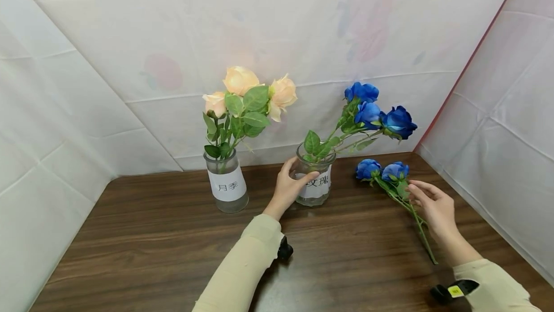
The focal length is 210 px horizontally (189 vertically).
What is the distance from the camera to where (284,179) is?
48.4cm

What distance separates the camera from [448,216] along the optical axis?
15.63 inches

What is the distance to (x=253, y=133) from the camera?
449mm

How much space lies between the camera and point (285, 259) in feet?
1.428

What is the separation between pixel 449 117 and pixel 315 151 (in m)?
0.456

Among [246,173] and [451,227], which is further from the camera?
[246,173]

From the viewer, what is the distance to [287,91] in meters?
0.401

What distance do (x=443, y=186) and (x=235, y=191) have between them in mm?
617

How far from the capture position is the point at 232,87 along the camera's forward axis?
0.404 metres

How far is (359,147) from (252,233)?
0.285 m

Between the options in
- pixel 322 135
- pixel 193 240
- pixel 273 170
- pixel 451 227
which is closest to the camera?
pixel 451 227

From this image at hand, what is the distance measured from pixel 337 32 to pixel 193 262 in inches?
23.92

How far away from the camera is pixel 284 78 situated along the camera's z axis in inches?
15.24

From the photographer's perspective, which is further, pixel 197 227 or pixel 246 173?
pixel 246 173

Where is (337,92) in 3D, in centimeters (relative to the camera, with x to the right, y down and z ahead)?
(15.2, -17.7, 52.4)

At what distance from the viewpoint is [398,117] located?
14.30 inches

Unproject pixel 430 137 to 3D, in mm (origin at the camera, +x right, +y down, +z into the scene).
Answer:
(514, -67, 694)

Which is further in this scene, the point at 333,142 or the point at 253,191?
the point at 253,191

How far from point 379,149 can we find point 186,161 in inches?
24.81

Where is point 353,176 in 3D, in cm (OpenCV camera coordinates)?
(23.8, 7.1, 64.9)

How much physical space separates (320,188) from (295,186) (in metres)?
0.076

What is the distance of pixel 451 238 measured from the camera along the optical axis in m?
0.374

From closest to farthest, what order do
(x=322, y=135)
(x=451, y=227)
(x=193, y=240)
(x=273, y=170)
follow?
(x=451, y=227), (x=193, y=240), (x=322, y=135), (x=273, y=170)
